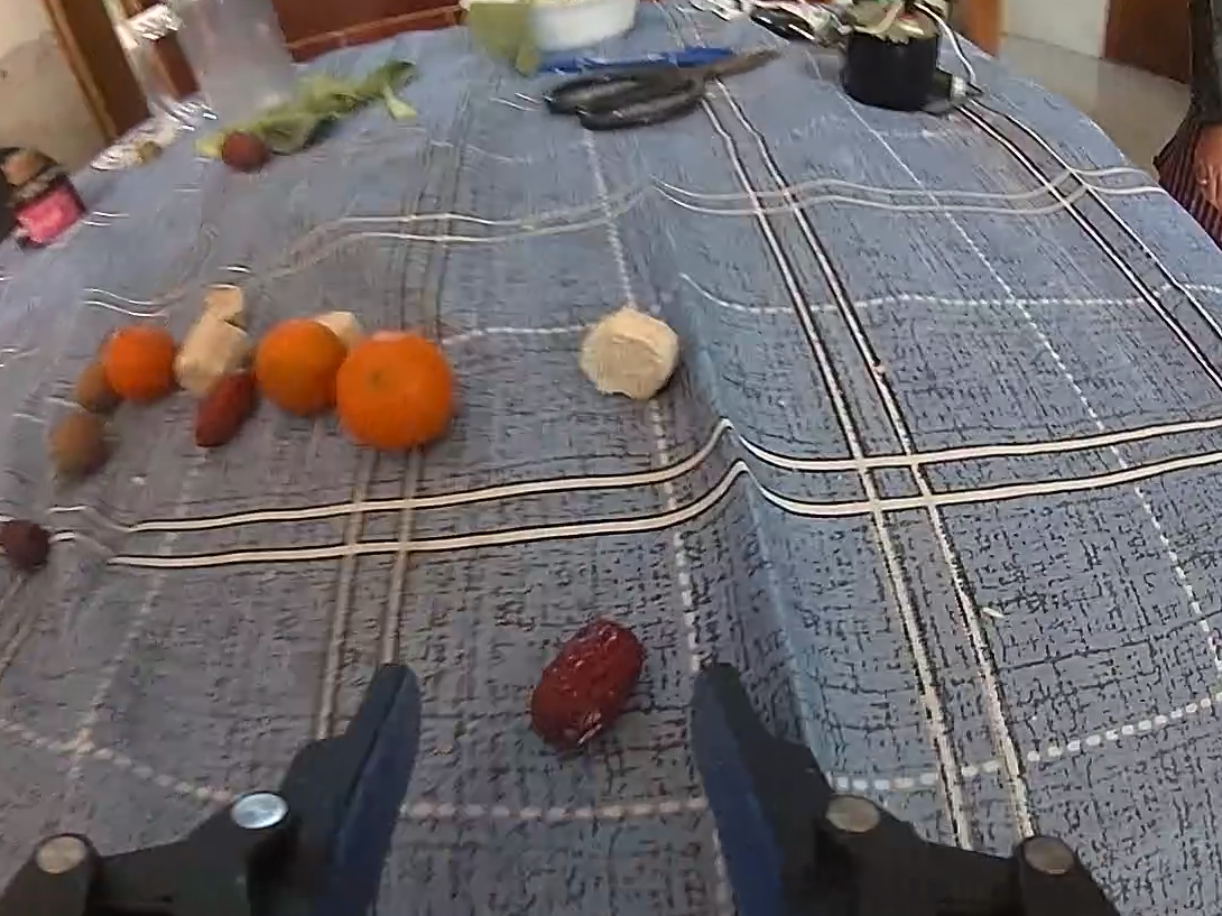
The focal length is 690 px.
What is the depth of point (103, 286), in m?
0.339
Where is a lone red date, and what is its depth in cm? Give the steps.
Position in the image: (589, 682)
Opposite edges: (533, 731), (638, 638)
Size in pixels = √((638 − 533)² + (731 − 638)²) = 140 px
Real size ≈ 2.9 cm
Depth = focal length × real size / size in pixels = 690 × 2.9 / 140 = 14.3 cm
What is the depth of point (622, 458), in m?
0.188
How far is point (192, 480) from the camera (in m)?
0.216
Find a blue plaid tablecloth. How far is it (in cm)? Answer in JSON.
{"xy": [953, 556], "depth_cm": 15.1}
